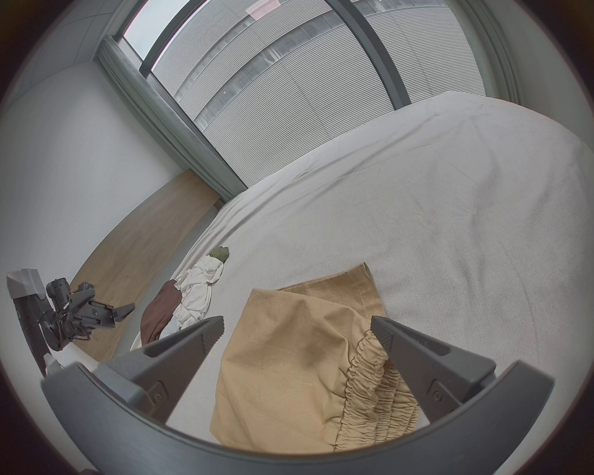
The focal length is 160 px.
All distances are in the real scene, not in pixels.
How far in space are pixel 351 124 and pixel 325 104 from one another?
22.0 centimetres

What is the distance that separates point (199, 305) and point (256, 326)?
0.905 ft

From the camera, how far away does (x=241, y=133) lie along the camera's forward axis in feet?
3.52

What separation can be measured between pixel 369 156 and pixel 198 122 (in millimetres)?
1400

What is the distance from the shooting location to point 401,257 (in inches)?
7.11

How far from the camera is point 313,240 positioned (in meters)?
0.31

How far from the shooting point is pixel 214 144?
1.15 metres

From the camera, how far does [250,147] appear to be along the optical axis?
1.14m

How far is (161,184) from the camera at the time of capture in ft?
3.35

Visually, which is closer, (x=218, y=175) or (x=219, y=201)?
(x=218, y=175)

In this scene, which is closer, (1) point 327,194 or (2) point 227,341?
(2) point 227,341

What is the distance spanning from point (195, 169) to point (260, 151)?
581mm

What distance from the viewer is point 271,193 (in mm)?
728

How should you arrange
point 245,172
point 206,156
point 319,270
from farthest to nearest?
point 245,172
point 206,156
point 319,270

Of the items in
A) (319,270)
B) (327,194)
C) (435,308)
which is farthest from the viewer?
(327,194)

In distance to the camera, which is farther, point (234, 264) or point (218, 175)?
point (218, 175)

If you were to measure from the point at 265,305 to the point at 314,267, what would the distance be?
0.10 metres

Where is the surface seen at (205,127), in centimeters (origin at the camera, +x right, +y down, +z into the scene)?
(-74.8, -92.2, 105.8)

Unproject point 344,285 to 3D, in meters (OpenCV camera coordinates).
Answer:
(0.062, 0.060, 0.197)

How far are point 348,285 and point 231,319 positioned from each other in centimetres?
24.9

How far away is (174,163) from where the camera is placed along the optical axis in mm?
1152

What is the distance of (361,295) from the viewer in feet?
0.57

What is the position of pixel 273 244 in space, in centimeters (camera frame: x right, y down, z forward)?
(-5.8, 1.5, 39.7)
